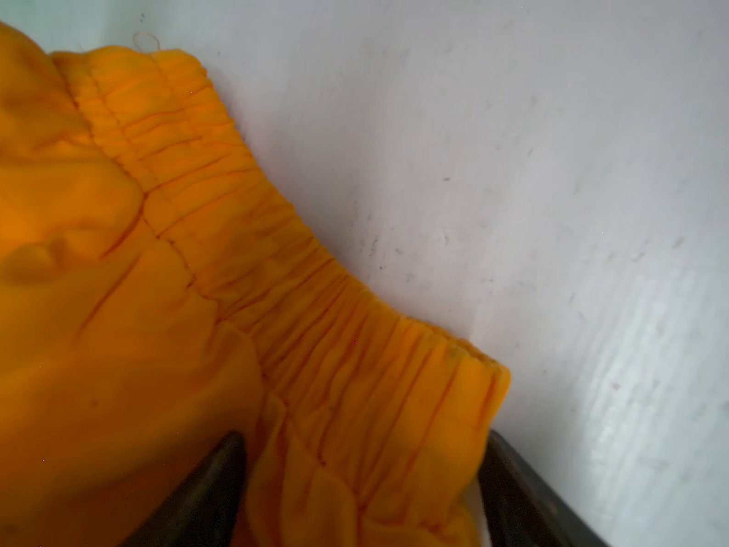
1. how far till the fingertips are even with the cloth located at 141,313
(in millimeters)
15 millimeters.
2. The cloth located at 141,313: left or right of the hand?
Left.
